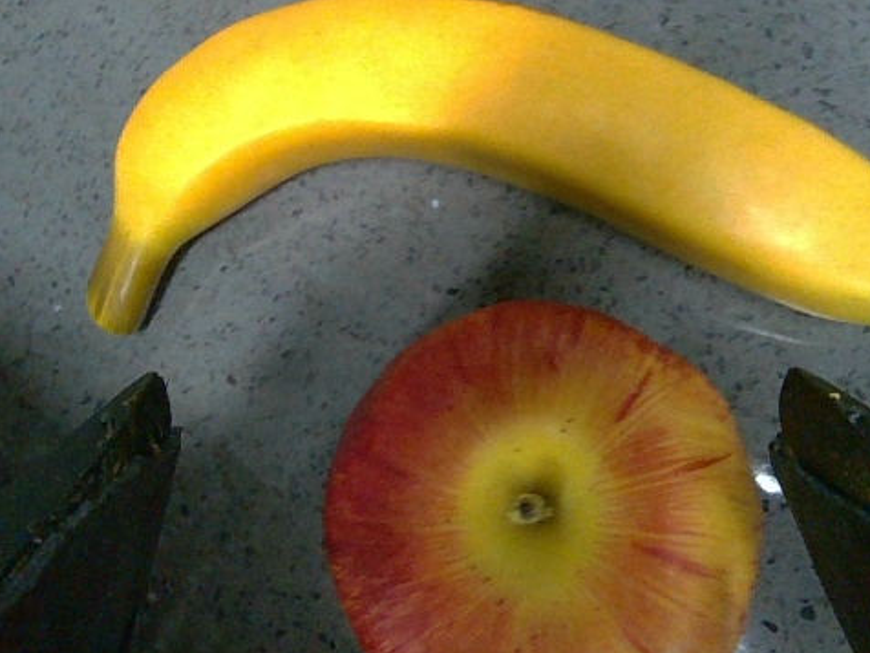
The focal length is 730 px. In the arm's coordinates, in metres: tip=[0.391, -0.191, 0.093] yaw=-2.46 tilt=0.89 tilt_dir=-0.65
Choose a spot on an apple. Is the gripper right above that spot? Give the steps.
Apple: pixel (541, 502)
Spot straight below the gripper: (468, 389)
Gap right in the picture ≈ 0.010 m
Gap up in the picture ≈ -0.016 m
Picture right, in the arm's axes = (cos(yaw), sin(yaw)) = (cos(-2.46), sin(-2.46)) = (-0.777, -0.630)
Picture up, in the arm's axes = (-sin(yaw), cos(yaw)) = (0.630, -0.777)
Move = gap right × picture right + gap up × picture up = 0.010 × (-0.777, -0.630) + (-0.016) × (0.630, -0.777) = (-0.018, 0.006) m
New position = tip + move = (0.391, -0.191) + (-0.018, 0.006) = (0.373, -0.185) m
Distance to move = √((-0.018)² + 0.006²) = 0.019 m
Lined up (within 0.02 m)? 0.019 < 0.02, so yes
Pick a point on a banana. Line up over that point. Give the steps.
Banana: pixel (541, 136)
Spot straight below the gripper: (468, 389)
Gap right in the picture ≈ 0.012 m
Gap up in the picture ≈ 0.055 m
Picture right, in the arm's axes = (cos(yaw), sin(yaw)) = (cos(-2.46), sin(-2.46)) = (-0.777, -0.630)
Picture up, in the arm's axes = (-sin(yaw), cos(yaw)) = (0.630, -0.777)
Move = gap right × picture right + gap up × picture up = 0.012 × (-0.777, -0.630) + 0.055 × (0.630, -0.777) = (0.025, -0.050) m
New position = tip + move = (0.391, -0.191) + (0.025, -0.050) = (0.416, -0.241) m
Distance to move = √(0.025² + (-0.050)²) = 0.056 m
Lined up to begin with (within 0.02 m)? 0.056 ≥ 0.02, so no
